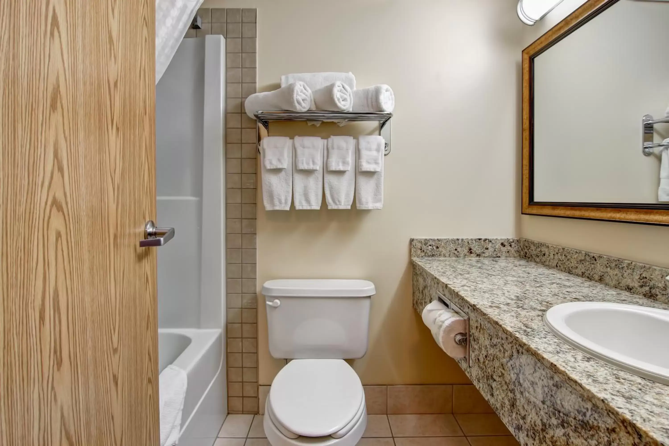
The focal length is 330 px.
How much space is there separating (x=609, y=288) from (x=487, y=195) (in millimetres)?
650

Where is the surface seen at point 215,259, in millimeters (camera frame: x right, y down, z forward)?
(-560, 170, 1570)

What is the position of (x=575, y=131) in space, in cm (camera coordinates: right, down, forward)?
(92, -35, 127)

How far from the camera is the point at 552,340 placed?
684mm

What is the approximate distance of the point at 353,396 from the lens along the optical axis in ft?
3.73

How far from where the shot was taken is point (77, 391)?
546 mm

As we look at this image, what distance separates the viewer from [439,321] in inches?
41.1

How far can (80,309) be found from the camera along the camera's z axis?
1.81 ft

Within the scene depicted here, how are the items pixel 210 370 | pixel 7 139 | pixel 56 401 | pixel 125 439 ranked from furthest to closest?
pixel 210 370, pixel 125 439, pixel 56 401, pixel 7 139

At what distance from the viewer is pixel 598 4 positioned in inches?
45.7

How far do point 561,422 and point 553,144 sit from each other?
1181 mm

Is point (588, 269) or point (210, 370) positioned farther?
point (210, 370)

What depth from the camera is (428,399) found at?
5.39ft

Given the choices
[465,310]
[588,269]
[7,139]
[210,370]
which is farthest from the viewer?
[210,370]

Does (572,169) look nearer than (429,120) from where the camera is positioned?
Yes

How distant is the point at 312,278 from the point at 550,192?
1.11m

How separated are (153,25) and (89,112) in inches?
15.1

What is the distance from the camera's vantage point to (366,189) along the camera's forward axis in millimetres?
1486

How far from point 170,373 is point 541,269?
144cm

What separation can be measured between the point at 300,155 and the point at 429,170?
0.62 meters

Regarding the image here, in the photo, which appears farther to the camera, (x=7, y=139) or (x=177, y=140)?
(x=177, y=140)

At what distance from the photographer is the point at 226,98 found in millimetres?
1585

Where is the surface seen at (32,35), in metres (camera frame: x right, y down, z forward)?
(-0.41, -0.25, 0.45)
